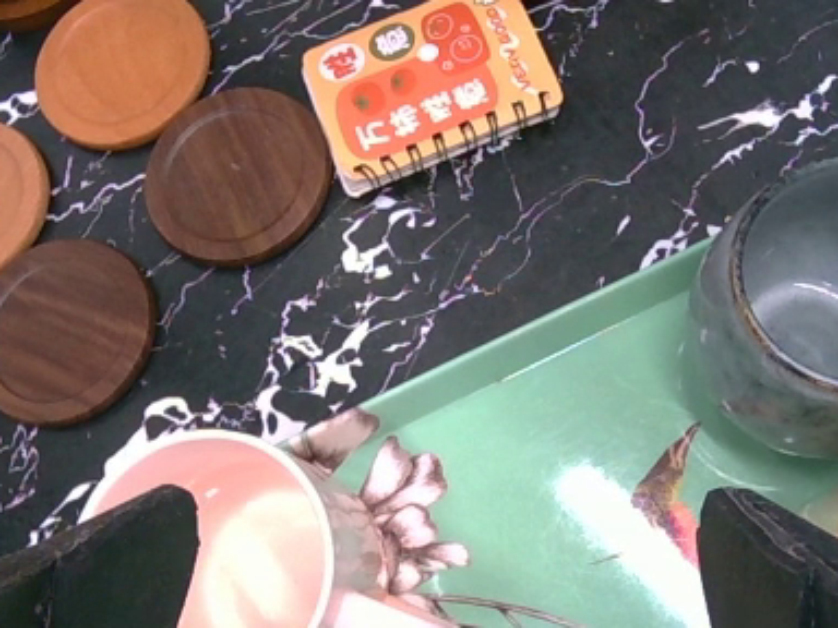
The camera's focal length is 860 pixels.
If the gripper moved sideways into the pink mug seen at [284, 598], which side of the gripper, right or left, would lead into the contact, as the camera sees it? left
In a horizontally flipped, selfie-style version of this photo, is the pink mug on the right or left? right
